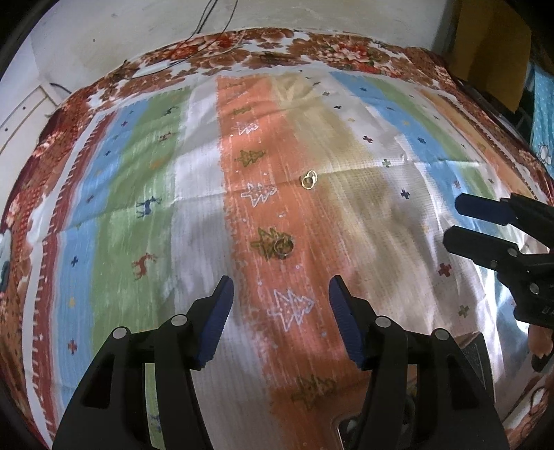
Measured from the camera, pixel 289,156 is 0.28 m away.
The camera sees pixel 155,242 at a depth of 0.20 m.
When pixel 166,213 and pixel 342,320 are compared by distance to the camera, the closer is pixel 342,320.
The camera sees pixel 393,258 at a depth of 0.21 m.
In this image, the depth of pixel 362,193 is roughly 0.25 m.
